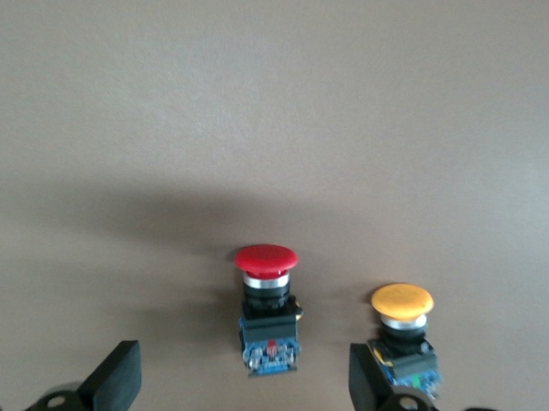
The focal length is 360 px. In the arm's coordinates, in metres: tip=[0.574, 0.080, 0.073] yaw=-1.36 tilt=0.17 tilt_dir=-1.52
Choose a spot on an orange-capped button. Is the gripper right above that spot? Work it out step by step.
Orange-capped button: pixel (401, 318)
Spot straight below the gripper: (235, 294)
Error right in the image ~ 0.106 m
Error up in the image ~ -0.015 m
Image right, in the arm's axes = (cos(yaw), sin(yaw)) = (cos(-1.36), sin(-1.36)) = (0.209, -0.978)
Image up, in the arm's axes = (-sin(yaw), cos(yaw)) = (0.978, 0.209)
Move = error right * image right + error up * image up = 0.106 * (0.209, -0.978) + (-0.015) * (0.978, 0.209) = (0.007, -0.107) m
New position = tip + move = (0.574, 0.080) + (0.007, -0.107) = (0.581, -0.027) m
Distance to move = sqrt(0.007**2 + (-0.107)**2) = 0.107 m
Lined up (within 0.02 m)? 0.107 >= 0.02, so no
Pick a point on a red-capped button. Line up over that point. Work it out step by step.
Red-capped button: pixel (267, 304)
Spot straight below the gripper: (235, 294)
Error right in the image ~ 0.018 m
Error up in the image ~ 0.001 m
Image right, in the arm's axes = (cos(yaw), sin(yaw)) = (cos(-1.36), sin(-1.36)) = (0.209, -0.978)
Image up, in the arm's axes = (-sin(yaw), cos(yaw)) = (0.978, 0.209)
Move = error right * image right + error up * image up = 0.018 * (0.209, -0.978) + 0.001 * (0.978, 0.209) = (0.005, -0.017) m
New position = tip + move = (0.574, 0.080) + (0.005, -0.017) = (0.579, 0.063) m
Distance to move = sqrt(0.005**2 + (-0.017)**2) = 0.018 m
Already lined up (within 0.02 m)? 0.018 < 0.02, so yes
